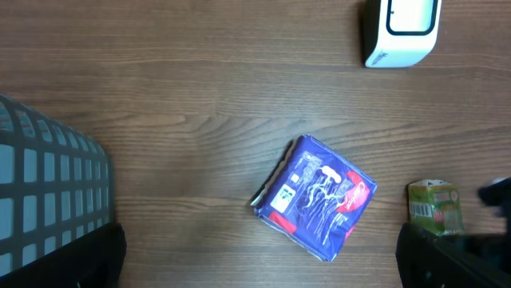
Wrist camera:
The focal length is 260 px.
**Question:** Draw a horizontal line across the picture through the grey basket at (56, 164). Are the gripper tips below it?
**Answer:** Yes.

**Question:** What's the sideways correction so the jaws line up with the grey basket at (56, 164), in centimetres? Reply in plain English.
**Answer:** The lateral offset of the grey basket at (56, 164) from the gripper fingertips is 18.0 centimetres to the left.

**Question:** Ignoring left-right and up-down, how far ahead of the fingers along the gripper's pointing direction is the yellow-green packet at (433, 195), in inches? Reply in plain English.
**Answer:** The yellow-green packet at (433, 195) lies ahead of the gripper tips, along the gripper axis, by 8.9 inches.

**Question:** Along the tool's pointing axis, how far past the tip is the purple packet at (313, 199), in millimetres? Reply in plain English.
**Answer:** The gripper's remaining advance to be level with the purple packet at (313, 199) is 201 millimetres.

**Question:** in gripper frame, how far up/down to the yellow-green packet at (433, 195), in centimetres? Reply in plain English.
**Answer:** The gripper's vertical error to the yellow-green packet at (433, 195), expressed in its own frame, is 15.2 centimetres down.

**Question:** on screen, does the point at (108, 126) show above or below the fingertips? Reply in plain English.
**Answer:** In the photo, the point at (108, 126) is above the fingertips.

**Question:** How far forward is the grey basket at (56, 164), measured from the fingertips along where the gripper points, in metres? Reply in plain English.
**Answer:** Along the tool axis, the grey basket at (56, 164) sits beyond the tool tip by 0.128 metres.

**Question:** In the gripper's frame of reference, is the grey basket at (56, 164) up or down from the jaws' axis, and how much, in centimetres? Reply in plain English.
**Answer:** The up/down offset of the grey basket at (56, 164) from the tool axis, in the gripper frame, is 4.5 centimetres down.

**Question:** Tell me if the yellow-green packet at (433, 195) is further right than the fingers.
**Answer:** yes

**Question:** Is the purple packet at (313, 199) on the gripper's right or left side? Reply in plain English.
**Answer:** Relative to my fingers, the purple packet at (313, 199) is on my right.

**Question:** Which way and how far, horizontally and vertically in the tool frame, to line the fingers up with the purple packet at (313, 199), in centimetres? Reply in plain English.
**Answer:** Aligning the claw with the purple packet at (313, 199) in the end effector's frame takes 7.3 centimetres to the right and 14.0 centimetres down.

